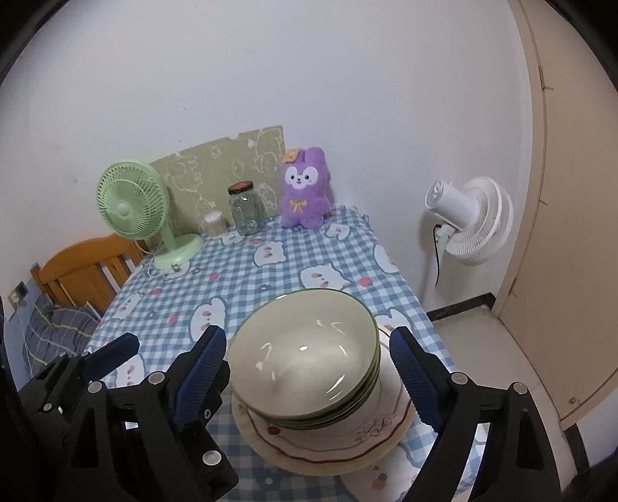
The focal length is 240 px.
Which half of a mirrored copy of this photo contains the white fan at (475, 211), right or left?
left
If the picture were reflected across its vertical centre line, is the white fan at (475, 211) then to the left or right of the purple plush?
left
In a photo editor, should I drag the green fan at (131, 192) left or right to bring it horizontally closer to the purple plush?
right
